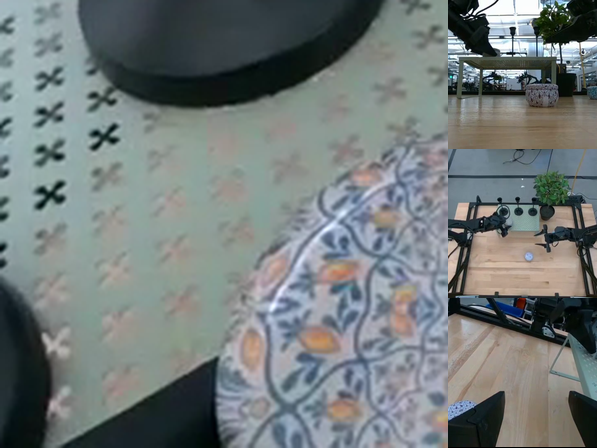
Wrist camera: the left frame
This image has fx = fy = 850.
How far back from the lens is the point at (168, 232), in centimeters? 15.8 cm
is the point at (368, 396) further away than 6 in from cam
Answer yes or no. no
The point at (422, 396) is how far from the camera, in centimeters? 7.9 cm
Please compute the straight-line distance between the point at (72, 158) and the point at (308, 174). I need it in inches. 1.9 in
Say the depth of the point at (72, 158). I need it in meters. 0.177 m
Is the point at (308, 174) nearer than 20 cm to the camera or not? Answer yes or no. yes
